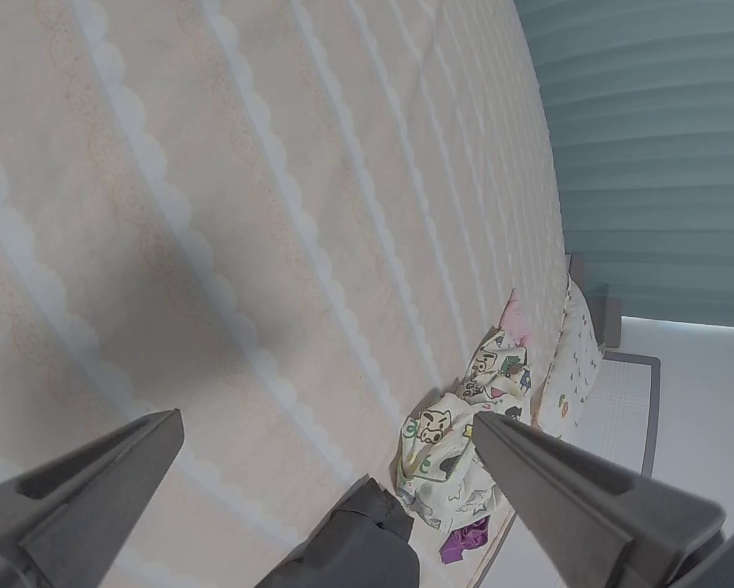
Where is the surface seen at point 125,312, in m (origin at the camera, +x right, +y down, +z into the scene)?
(-0.119, 0.011, 0.132)

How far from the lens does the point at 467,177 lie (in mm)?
410

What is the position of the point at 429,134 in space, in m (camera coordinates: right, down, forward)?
(0.073, -0.175, 0.329)

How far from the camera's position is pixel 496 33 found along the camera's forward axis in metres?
0.542

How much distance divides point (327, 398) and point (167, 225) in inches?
6.87

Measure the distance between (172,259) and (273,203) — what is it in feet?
0.242

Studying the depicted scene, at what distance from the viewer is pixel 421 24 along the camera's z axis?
0.308m

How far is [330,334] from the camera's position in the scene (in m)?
0.245

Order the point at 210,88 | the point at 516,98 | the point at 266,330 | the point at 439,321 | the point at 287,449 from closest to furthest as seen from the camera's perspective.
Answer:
the point at 210,88 → the point at 266,330 → the point at 287,449 → the point at 439,321 → the point at 516,98

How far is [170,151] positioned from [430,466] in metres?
0.351

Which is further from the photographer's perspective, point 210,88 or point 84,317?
point 210,88

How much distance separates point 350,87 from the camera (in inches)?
9.14

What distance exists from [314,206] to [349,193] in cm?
3.9

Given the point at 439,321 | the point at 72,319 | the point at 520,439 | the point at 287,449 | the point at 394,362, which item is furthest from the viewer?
the point at 439,321

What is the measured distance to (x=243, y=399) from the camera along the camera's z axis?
0.628 feet

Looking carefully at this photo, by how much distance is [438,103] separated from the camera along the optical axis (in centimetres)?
34.2

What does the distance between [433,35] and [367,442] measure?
0.476m

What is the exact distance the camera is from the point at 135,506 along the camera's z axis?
0.204 ft

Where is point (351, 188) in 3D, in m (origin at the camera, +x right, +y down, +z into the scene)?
(-0.011, -0.084, 0.246)

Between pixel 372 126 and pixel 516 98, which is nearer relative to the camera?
pixel 372 126

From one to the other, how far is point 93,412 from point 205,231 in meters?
0.114

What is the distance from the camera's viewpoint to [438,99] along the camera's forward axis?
0.341 meters
